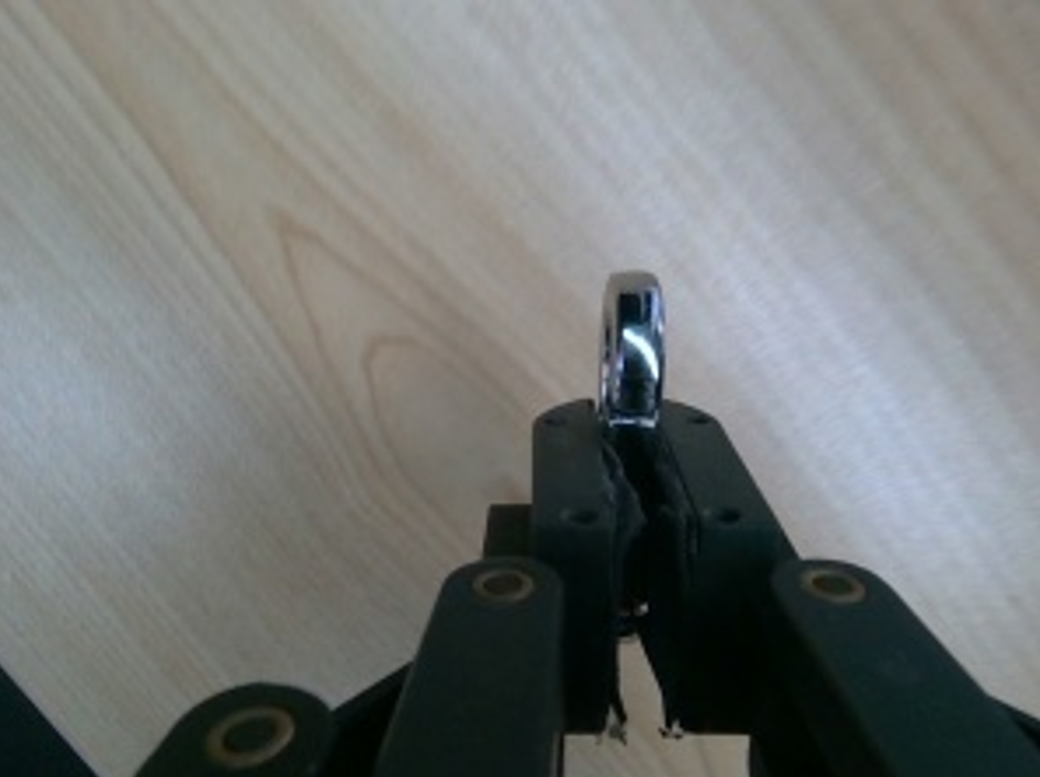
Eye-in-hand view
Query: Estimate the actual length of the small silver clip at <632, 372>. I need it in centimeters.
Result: Somewhere around 2.0 cm.
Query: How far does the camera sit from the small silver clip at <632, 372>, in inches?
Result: 3.8 in from the camera.
